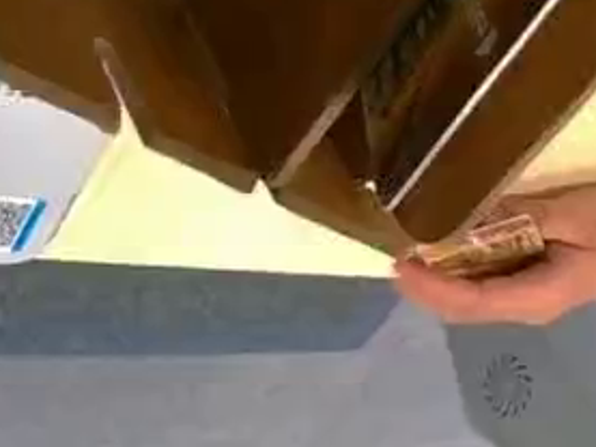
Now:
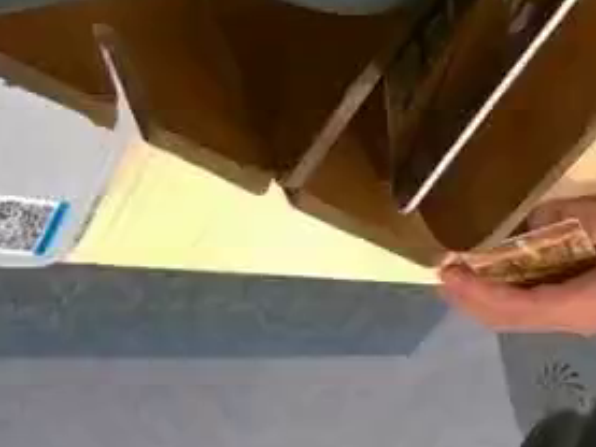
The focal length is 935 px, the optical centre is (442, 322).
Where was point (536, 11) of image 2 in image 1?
[500, 38]
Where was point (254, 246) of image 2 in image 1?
[220, 242]
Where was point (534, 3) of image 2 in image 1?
[498, 30]
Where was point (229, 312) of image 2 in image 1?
[178, 309]
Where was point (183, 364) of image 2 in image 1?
[132, 361]
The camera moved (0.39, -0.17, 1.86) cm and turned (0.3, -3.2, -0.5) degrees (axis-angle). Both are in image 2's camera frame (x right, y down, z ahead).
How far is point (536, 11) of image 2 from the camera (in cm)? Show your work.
Same point in image 1: (500, 38)
Lens distortion: small
With the camera's turn undone = (500, 38) rotated by (-0.3, 3.2, 0.5) degrees = (555, 43)
Parallax in y = 43 - 11 = 32 px
Pixels from centre = 43 - 322 = -279 px
Depth = (focal length × move down - pixels from centre × move ahead) / parallax = (935 × (-0.17) - (-279) × 1.86) / 32 = (-158.95 - (-518.94)) / 32 = 359.99 / 32 = 11.2 cm
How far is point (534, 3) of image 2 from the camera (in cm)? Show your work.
Same point in image 1: (498, 30)
Lens distortion: small
With the camera's turn undone = (498, 30) rotated by (-0.3, 3.2, 0.5) degrees = (553, 35)
Parallax in y = 35 - 3 = 32 px
Pixels from centre = 35 - 322 = -287 px
Depth = (focal length × move down - pixels from centre × move ahead) / parallax = (935 × (-0.17) - (-287) × 1.86) / 32 = (-158.95 - (-533.82)) / 32 = 374.87 / 32 = 11.7 cm
